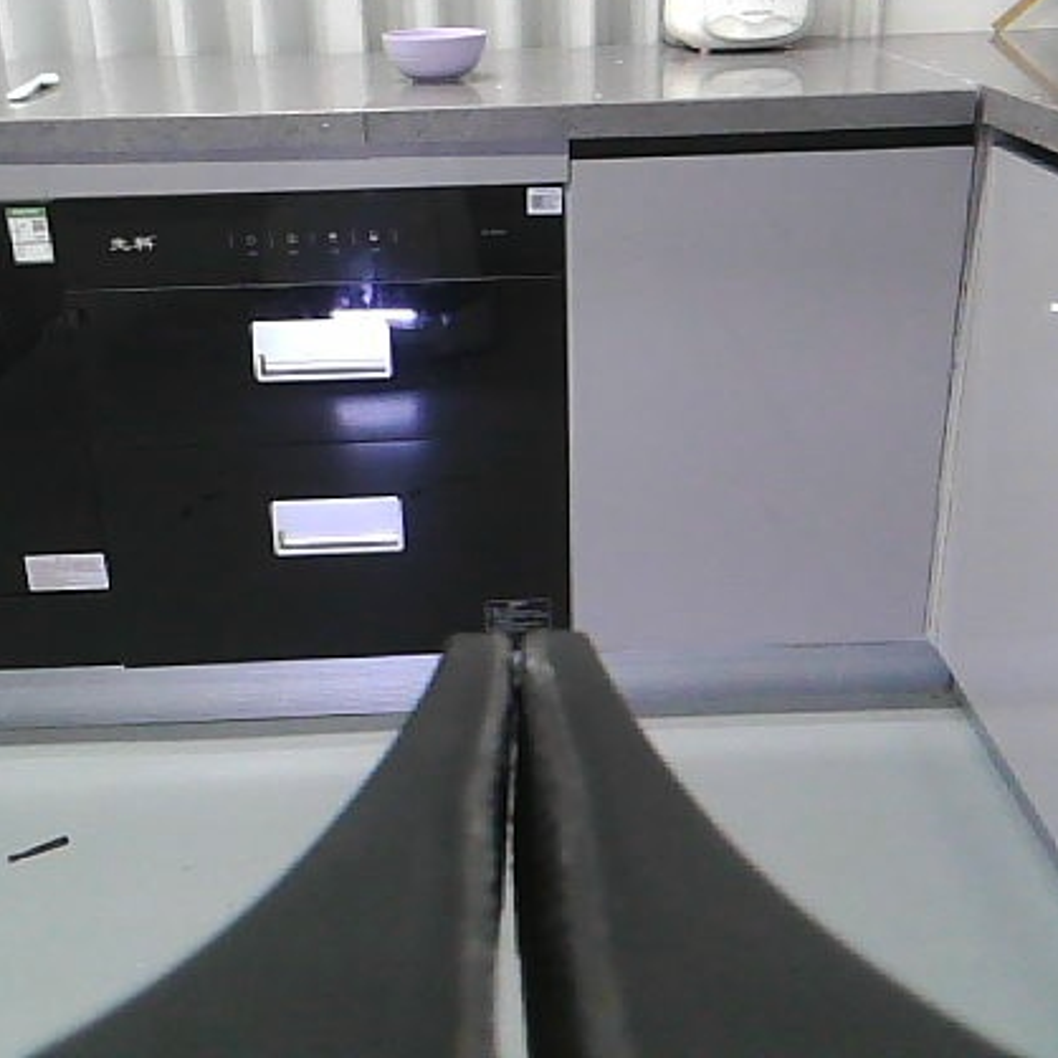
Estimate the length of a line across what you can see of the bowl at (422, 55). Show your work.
Real span ≈ 12.0 cm
Edges: (388, 55), (482, 55)
Span in the image = 482 - 388 = 94 px
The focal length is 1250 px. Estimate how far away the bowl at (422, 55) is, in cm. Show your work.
Depth = focal length × real span / span in the image = 1250 × 12.0 / 94 = 159.6 cm
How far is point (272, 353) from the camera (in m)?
1.472
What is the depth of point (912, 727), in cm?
165.0
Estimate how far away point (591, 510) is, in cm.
157.9
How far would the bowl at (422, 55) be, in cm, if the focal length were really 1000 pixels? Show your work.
Depth = focal length × real span / span in the image = 1000 × 12.0 / 94 = 127.7 cm
